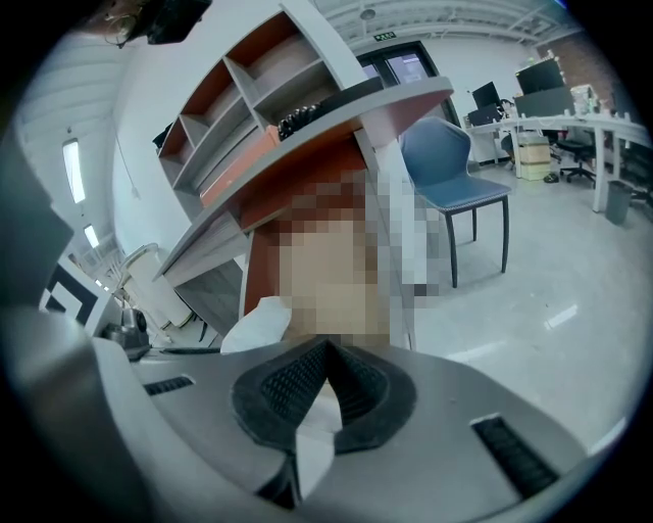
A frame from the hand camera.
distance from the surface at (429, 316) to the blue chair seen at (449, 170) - 32.6 inches.
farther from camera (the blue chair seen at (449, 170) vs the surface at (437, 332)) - The blue chair seen at (449, 170).
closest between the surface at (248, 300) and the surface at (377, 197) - The surface at (377, 197).
